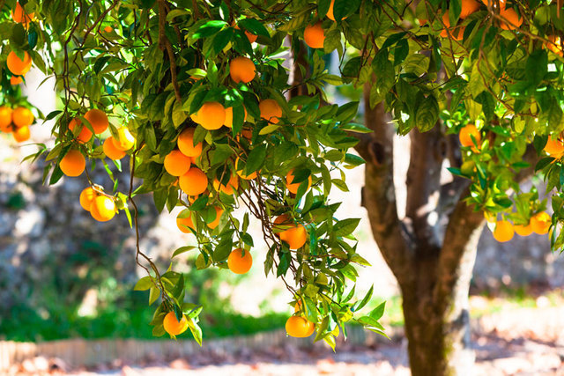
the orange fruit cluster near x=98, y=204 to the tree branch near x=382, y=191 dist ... 1.6 metres
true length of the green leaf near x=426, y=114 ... 0.1 metres
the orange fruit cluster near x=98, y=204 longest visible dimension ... 0.1 metres
